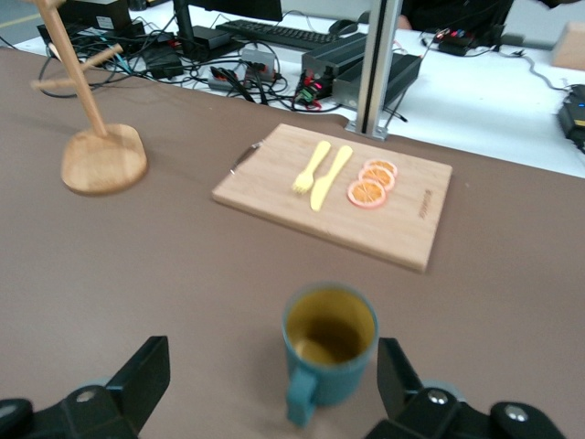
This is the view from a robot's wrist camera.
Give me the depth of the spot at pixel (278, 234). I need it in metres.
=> roughly 0.508 metres
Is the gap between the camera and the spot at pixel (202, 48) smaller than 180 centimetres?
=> yes
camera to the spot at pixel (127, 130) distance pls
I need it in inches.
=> roughly 27.4 inches
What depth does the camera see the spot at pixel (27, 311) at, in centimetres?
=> roughly 41.9 centimetres
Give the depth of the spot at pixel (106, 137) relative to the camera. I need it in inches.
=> roughly 26.6 inches
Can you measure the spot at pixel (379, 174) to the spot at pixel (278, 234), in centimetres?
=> roughly 19.6 centimetres
